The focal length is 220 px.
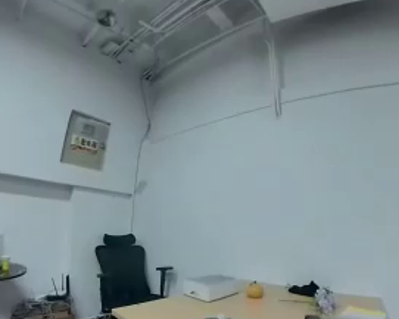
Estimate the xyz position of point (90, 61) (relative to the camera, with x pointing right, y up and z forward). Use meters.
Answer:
(-1.229, 1.112, 2.488)

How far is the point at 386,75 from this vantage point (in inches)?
45.74

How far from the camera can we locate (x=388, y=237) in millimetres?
893

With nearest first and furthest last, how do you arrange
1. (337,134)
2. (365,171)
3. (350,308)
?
(350,308)
(365,171)
(337,134)

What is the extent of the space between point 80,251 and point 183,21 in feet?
8.027

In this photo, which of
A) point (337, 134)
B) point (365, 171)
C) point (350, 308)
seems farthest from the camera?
point (337, 134)

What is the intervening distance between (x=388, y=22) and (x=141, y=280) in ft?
10.325

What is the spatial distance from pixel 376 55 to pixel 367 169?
883mm

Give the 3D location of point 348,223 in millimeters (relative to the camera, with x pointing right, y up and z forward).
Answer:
(872, -352, 1080)

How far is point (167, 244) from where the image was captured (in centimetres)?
211.6

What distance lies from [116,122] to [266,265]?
222.8 centimetres

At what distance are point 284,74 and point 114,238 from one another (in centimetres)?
225.0

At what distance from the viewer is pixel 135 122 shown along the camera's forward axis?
9.290ft

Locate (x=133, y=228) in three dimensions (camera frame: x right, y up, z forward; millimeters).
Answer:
(-808, -786, 2598)

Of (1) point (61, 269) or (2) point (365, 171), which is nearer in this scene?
(2) point (365, 171)

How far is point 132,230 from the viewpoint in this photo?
2.523 metres

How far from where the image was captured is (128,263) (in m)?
2.113

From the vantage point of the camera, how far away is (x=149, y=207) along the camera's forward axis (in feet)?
8.058

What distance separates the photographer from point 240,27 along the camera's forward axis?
6.680ft

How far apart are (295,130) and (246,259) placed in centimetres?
102.3

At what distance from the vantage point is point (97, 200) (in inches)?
92.48

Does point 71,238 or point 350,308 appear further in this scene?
point 71,238

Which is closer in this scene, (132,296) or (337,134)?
(337,134)
